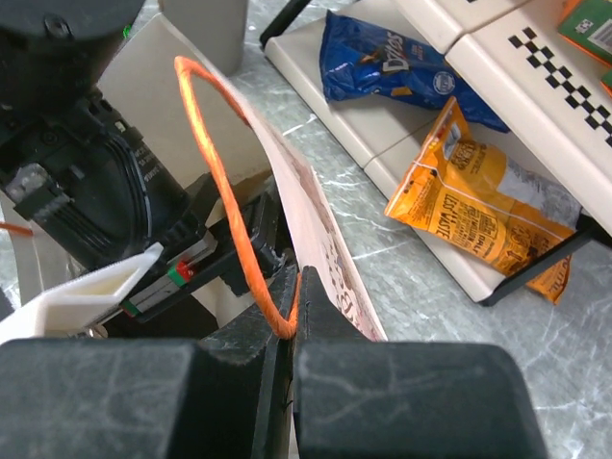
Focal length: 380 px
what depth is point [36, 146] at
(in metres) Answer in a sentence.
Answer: The distance from the camera to point [36, 146] is 0.140 m.
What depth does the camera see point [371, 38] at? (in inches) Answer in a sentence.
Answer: Point [371, 38] appears at a camera distance of 20.6 in.
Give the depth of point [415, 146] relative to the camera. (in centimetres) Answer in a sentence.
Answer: The camera is separated from point [415, 146] by 52.9 cm.
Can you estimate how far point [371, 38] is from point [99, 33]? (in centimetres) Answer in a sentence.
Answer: Measured in 3D, the distance from point [99, 33] to point [371, 38] is 50.1 cm.
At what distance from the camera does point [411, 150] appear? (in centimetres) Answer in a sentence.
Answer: From the viewpoint of this photo, point [411, 150] is 52.4 cm away.
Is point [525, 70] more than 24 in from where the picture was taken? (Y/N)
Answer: N
